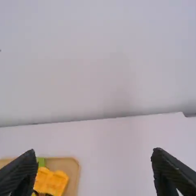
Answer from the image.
The camera is separated from the yellow block at 52,182 by 372 mm.
The sideways correction needed to align the end effector with the yellow block at 52,182 is 97 mm left.
The up/down move of the end effector in its own frame that lines it up with the yellow block at 52,182 is 266 mm down.
